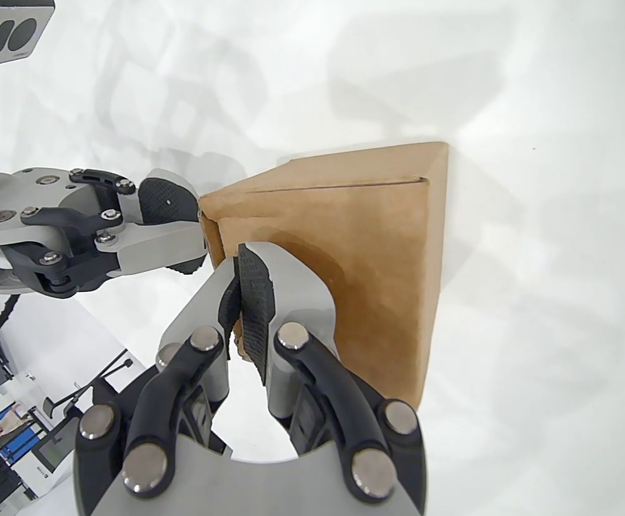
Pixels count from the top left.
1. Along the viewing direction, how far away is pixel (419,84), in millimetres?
139 mm
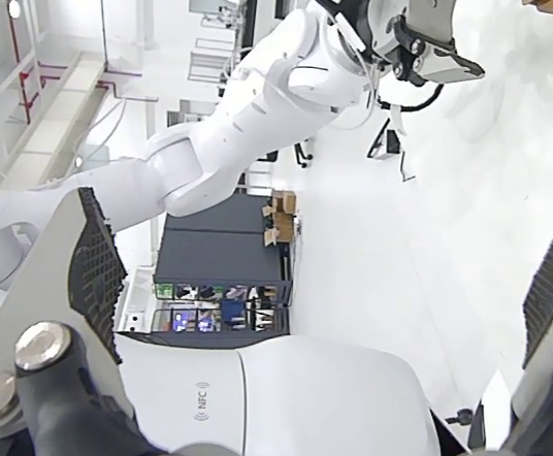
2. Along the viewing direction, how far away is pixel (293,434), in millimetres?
461 mm
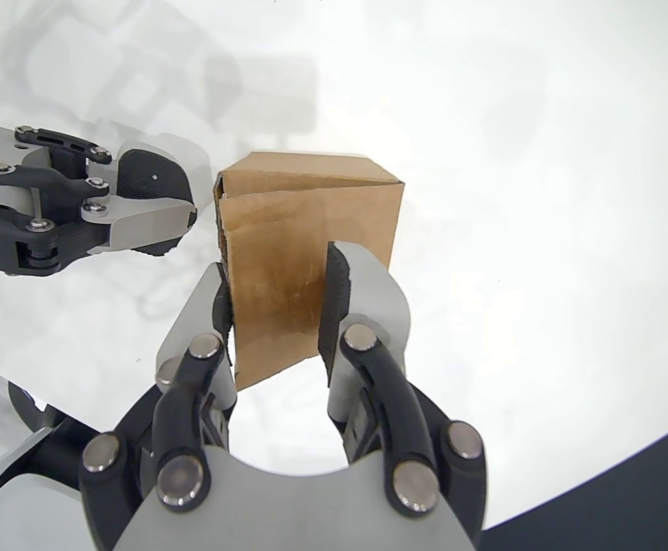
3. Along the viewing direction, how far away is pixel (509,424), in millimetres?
333 mm
